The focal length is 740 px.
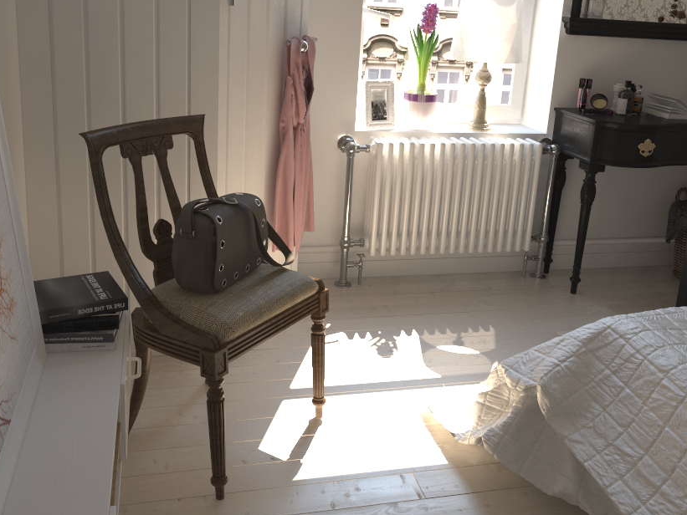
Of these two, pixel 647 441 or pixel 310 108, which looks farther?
pixel 310 108

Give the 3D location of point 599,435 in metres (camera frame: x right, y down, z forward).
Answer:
(0.62, 0.42, 1.81)

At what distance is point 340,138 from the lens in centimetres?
324

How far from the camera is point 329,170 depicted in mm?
3285

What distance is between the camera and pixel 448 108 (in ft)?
11.7

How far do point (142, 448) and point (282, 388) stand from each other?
52cm

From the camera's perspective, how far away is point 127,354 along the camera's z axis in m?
1.79

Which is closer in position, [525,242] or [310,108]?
[310,108]

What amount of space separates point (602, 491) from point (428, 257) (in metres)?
1.79

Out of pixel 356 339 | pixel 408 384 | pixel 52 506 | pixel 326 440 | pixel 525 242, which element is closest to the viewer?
pixel 52 506

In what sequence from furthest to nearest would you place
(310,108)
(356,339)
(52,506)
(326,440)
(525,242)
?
(525,242) > (310,108) > (356,339) > (326,440) > (52,506)

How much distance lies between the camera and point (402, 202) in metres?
3.29

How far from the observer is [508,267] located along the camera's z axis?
12.0 feet

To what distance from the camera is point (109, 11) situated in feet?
7.38

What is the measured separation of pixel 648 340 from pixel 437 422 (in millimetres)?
763

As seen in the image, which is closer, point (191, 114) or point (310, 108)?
point (191, 114)

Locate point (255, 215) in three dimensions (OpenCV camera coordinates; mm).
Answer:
(-250, -121, 2103)

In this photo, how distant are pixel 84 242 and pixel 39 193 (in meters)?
0.22

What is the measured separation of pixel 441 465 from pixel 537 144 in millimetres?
1711

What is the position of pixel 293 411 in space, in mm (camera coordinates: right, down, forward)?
(-158, 483, 2382)

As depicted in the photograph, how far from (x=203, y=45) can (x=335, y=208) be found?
1183 millimetres

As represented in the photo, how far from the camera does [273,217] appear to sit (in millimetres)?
2864

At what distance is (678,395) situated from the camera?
1.68 metres
